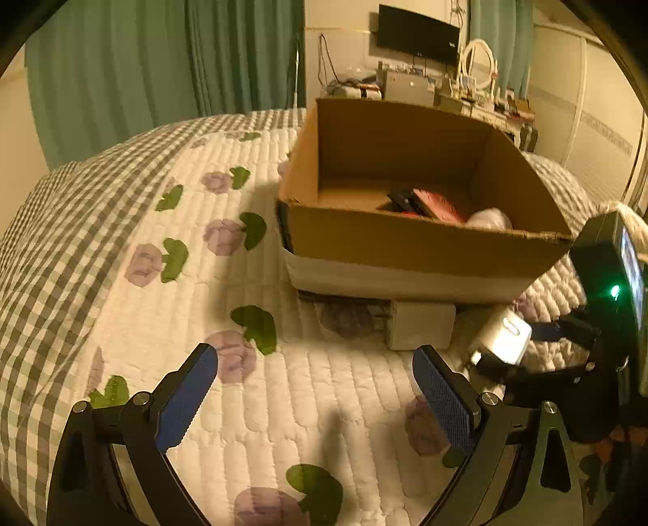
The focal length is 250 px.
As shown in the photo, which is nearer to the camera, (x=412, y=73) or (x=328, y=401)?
(x=328, y=401)

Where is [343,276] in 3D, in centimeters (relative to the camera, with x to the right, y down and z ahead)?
(2.0, 0.0, 16.7)

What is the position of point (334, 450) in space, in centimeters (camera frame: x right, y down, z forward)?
(1.3, 10.6, 12.6)

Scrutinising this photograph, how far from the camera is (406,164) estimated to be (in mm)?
275

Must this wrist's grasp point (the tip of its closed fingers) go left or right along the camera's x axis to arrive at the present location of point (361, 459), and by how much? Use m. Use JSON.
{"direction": "right", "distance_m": 0.030}

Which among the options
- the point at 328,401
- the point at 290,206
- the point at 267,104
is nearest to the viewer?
the point at 290,206

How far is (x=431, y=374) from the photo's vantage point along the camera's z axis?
3.47 inches

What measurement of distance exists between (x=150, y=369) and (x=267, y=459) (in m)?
0.097

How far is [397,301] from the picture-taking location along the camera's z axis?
0.597ft

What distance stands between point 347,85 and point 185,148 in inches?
64.52

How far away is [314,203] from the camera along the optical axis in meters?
0.250

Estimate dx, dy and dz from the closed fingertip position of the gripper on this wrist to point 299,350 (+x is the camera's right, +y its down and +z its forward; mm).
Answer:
(-10, 18, 44)

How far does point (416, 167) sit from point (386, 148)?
0.161 ft

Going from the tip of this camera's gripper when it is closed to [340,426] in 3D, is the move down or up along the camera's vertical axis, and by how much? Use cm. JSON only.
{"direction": "down", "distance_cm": 6.0}

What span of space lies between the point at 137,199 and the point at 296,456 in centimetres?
28.4

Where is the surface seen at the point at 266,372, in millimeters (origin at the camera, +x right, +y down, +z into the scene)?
(-32, 65, 159)

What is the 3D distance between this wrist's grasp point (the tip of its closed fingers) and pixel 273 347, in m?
0.054

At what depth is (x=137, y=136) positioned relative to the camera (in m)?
0.354

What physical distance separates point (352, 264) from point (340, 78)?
6.864 ft

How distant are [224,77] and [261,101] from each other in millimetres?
411

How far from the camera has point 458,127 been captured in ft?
0.709

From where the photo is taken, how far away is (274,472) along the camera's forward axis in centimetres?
11.2

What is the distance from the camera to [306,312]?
0.650 ft

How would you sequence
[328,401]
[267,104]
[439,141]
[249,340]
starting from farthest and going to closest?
[267,104] → [439,141] → [249,340] → [328,401]

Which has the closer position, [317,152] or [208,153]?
[317,152]

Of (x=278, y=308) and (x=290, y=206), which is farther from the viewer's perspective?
(x=278, y=308)

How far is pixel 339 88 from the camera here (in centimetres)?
141.4
